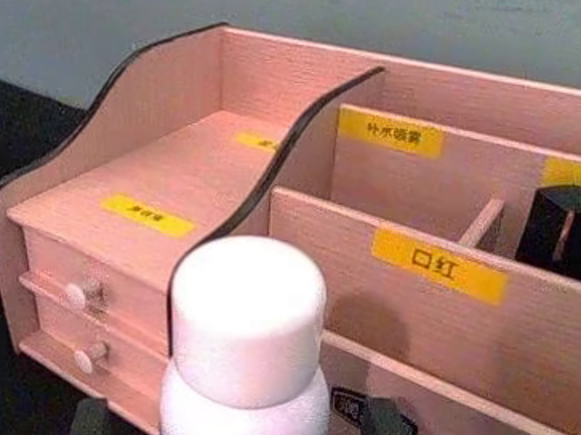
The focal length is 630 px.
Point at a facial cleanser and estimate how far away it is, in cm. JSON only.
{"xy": [242, 426], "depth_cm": 14.3}
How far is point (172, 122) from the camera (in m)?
0.377
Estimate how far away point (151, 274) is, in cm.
25.4
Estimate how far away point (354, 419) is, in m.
0.211
